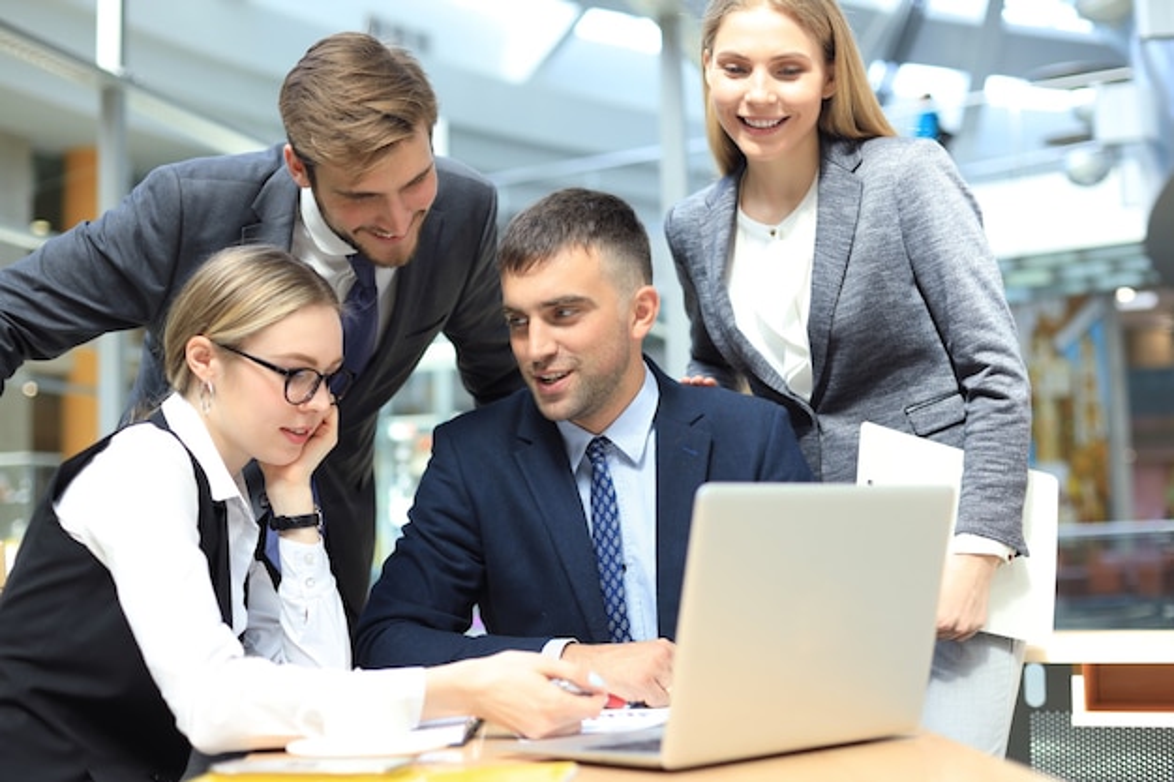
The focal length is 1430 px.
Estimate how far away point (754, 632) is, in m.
1.27
